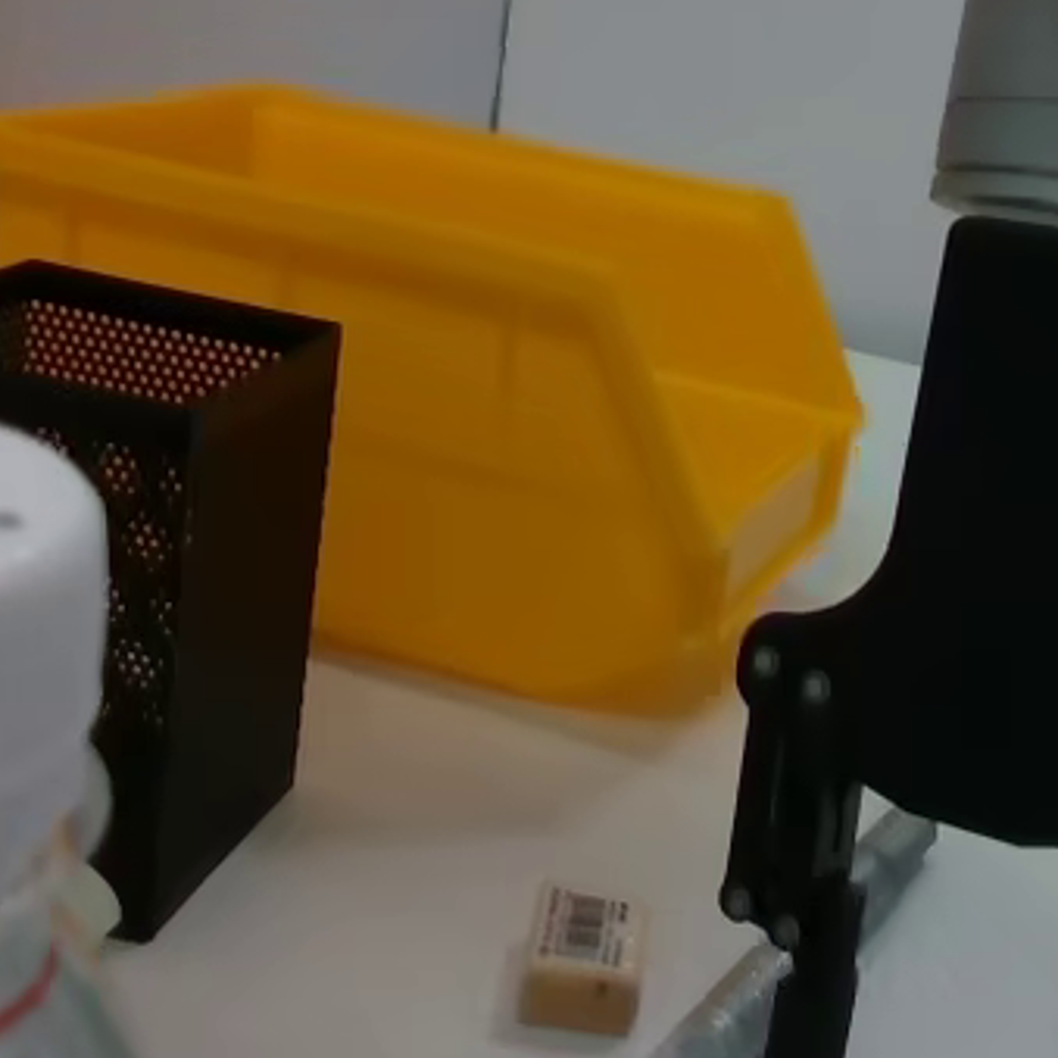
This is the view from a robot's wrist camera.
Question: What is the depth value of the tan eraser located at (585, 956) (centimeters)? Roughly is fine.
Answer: 37 cm.

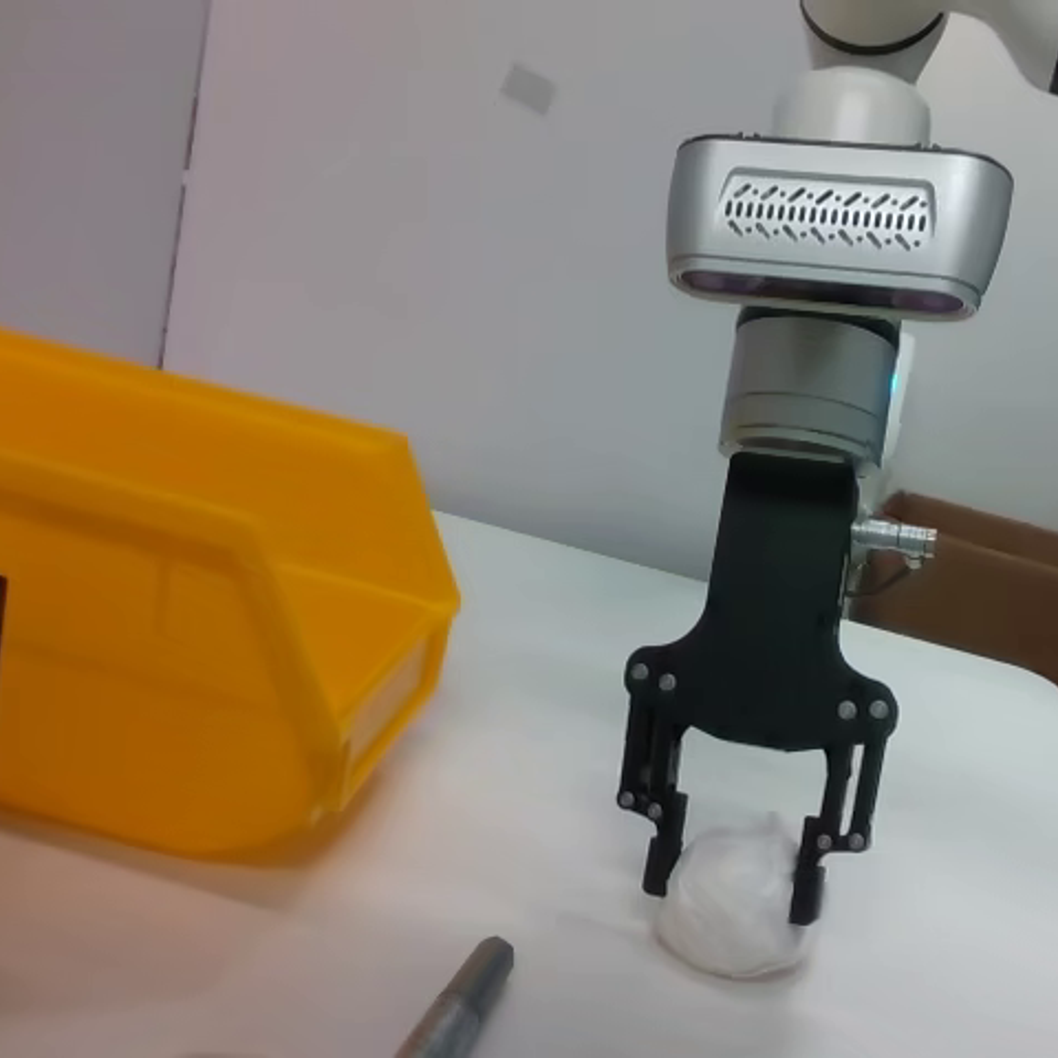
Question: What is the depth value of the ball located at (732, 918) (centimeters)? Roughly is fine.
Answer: 44 cm.

